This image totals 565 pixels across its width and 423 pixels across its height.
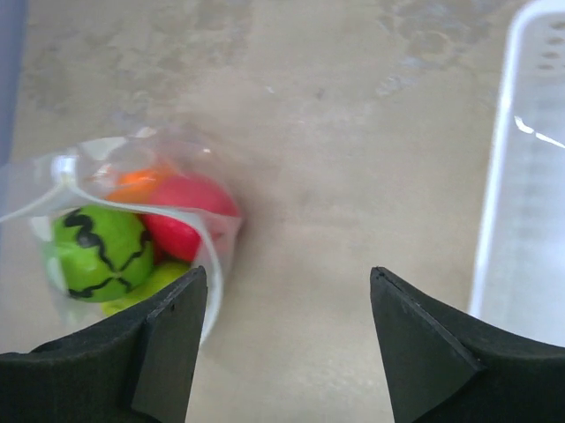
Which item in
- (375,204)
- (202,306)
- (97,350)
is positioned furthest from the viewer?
(375,204)

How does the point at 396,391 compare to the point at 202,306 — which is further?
the point at 202,306

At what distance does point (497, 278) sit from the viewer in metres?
0.264

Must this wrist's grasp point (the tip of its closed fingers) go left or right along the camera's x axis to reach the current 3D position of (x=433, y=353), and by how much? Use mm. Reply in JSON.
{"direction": "right", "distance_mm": 31}

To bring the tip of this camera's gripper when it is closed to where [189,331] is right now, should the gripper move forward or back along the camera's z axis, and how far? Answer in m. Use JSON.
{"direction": "back", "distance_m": 0.026}

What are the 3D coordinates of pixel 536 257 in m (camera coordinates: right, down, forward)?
(0.173, 0.032, 0.254)

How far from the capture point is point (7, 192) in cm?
55.7

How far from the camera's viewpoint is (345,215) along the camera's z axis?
1.057 feet

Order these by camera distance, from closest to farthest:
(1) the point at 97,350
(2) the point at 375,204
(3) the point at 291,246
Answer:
(1) the point at 97,350 → (2) the point at 375,204 → (3) the point at 291,246

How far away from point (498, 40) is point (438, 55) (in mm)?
42

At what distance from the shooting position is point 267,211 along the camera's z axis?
0.356 meters

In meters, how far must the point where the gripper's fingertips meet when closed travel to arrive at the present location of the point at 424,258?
0.178

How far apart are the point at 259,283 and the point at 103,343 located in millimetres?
278

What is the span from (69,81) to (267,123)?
31.4 centimetres

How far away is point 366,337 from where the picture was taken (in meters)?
0.306

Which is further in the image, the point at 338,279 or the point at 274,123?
the point at 274,123

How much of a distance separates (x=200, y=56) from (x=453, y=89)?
0.256 meters

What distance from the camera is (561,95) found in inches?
10.04

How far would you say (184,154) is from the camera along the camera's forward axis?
1.338 feet

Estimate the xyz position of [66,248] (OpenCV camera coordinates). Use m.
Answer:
(-0.157, 0.027, 0.282)

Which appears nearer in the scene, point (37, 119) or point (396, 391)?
point (396, 391)

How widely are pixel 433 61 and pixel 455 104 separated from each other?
4.0 cm

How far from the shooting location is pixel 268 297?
1.146 feet

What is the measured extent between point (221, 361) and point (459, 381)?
332 mm

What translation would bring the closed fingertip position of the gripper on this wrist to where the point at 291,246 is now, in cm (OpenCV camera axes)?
(0.6, 0.3, 19.5)

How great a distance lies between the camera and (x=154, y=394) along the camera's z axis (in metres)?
0.091

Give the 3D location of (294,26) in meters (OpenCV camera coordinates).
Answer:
(0.011, -0.173, 0.359)
